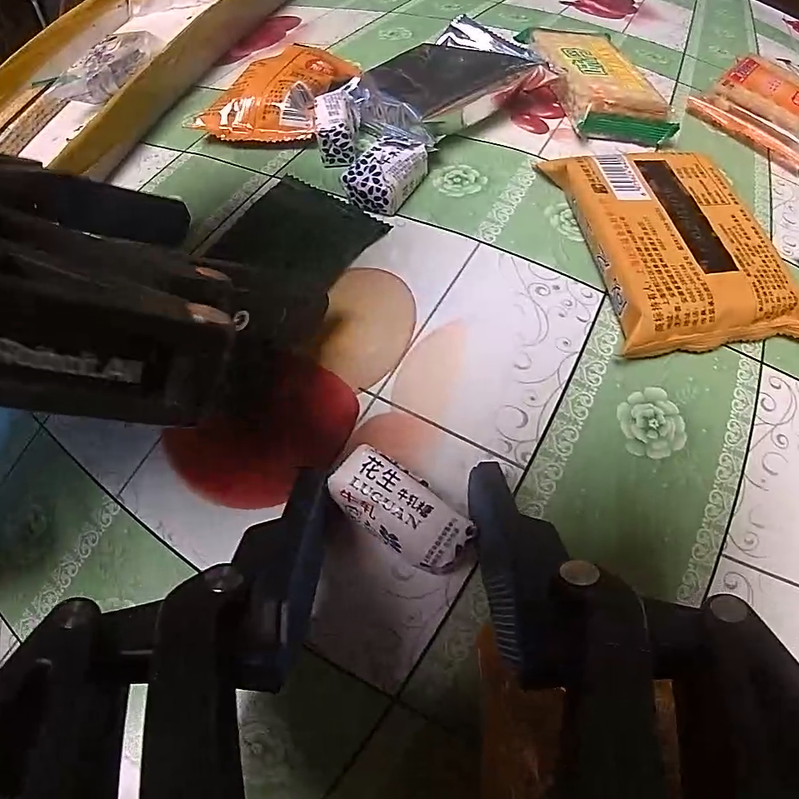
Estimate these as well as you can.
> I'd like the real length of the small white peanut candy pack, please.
I'd put the small white peanut candy pack at 34 mm.
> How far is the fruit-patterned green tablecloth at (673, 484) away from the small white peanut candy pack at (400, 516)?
Close to 76 mm.
